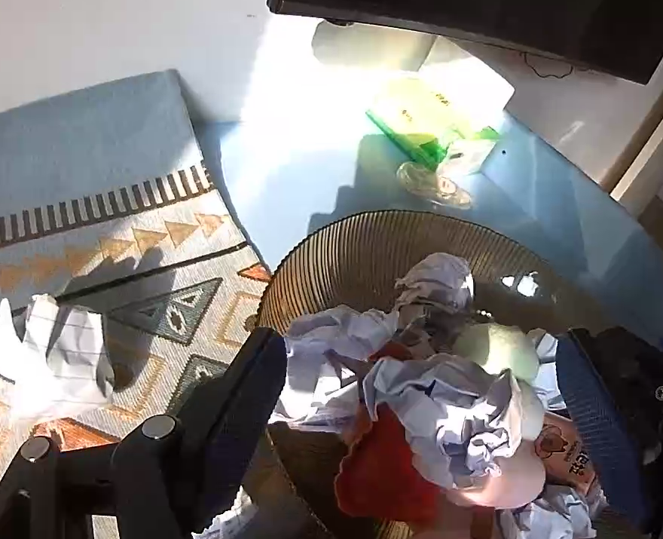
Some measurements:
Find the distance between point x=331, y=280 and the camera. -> About 27.8 centimeters
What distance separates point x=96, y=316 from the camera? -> About 21.9 centimeters
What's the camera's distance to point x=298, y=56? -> About 43.1 centimeters
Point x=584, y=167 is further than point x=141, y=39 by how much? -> About 99.1 centimeters
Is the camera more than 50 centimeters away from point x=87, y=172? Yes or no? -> No
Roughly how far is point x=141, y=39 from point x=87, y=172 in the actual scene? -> About 11.4 centimeters
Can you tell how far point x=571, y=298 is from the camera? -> About 31.3 centimeters
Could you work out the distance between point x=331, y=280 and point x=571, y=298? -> About 18.2 centimeters
